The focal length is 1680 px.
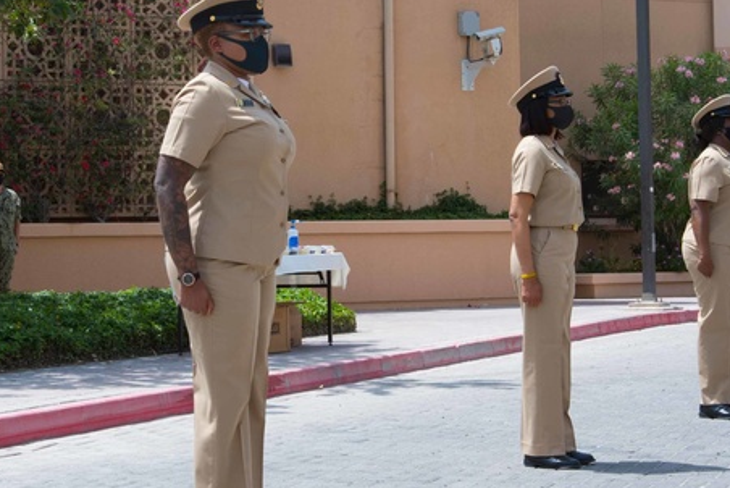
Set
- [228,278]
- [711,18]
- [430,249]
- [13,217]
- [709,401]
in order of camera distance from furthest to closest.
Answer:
1. [711,18]
2. [430,249]
3. [13,217]
4. [709,401]
5. [228,278]

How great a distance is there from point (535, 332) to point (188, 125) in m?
3.10

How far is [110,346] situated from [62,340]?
73cm

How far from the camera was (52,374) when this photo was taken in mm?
14746

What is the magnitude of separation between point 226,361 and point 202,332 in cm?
15

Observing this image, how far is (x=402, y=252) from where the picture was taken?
26.0 m

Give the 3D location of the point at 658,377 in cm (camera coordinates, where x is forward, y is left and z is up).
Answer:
(1468, -256, -116)

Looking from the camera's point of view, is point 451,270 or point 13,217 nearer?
point 13,217

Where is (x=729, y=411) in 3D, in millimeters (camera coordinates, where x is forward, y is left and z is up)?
(11271, -2444, -1122)

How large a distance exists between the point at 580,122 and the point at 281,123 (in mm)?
25487

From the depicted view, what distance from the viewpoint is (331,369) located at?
15.0 m

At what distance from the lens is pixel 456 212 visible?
26855mm

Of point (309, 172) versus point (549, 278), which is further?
point (309, 172)

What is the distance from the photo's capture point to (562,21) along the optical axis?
3280 centimetres

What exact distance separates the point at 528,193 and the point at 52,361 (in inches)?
312

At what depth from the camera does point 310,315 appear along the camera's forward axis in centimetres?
1843

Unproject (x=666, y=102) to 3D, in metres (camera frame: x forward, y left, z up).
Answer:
(30.15, -5.40, 2.53)

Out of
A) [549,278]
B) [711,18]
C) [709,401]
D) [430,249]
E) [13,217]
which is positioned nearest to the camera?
[549,278]

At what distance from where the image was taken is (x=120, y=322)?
1652cm

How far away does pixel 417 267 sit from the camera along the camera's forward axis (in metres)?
26.1

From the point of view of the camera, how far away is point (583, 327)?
20726 millimetres

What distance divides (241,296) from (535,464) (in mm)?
3188
